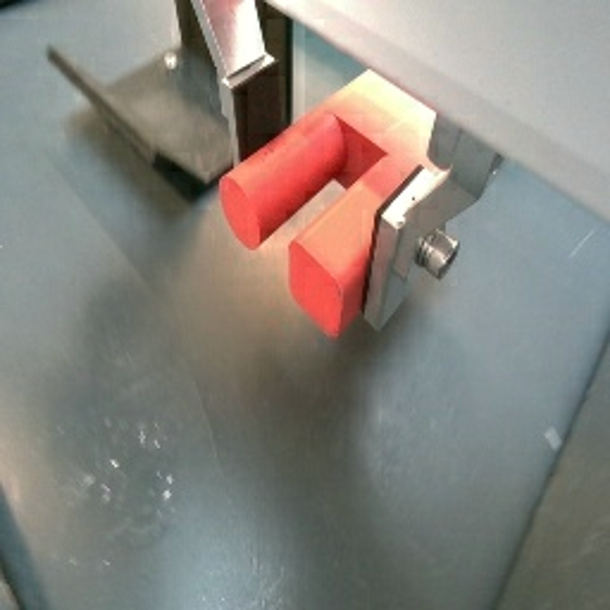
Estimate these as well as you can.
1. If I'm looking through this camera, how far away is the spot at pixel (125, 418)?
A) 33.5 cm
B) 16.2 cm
B)
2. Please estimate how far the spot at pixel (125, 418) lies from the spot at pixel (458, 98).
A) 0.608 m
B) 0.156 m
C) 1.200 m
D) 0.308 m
B)
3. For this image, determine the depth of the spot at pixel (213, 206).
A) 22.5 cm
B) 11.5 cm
A)
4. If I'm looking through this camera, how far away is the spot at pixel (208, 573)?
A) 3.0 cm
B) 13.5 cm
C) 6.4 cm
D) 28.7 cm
B)
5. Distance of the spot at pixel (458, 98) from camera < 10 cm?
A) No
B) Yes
B)
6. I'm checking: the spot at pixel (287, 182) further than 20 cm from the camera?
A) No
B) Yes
A)
